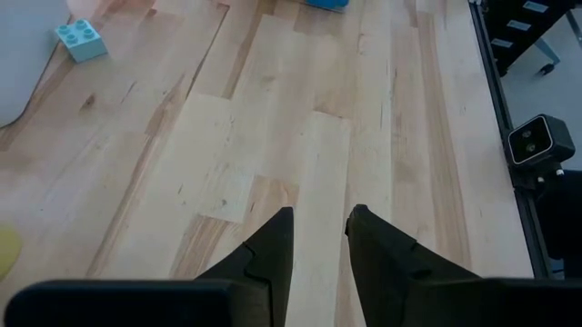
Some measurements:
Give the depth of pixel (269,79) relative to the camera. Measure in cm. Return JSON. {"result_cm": 33.5}
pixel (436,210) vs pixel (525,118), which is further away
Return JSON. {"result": "pixel (525,118)"}
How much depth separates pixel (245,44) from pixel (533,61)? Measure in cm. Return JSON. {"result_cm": 165.7}
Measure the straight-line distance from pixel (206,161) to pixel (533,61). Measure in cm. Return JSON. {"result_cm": 256.2}
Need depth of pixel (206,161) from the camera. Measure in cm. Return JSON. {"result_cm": 27.3}
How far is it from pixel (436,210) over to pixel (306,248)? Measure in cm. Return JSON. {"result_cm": 13.8}
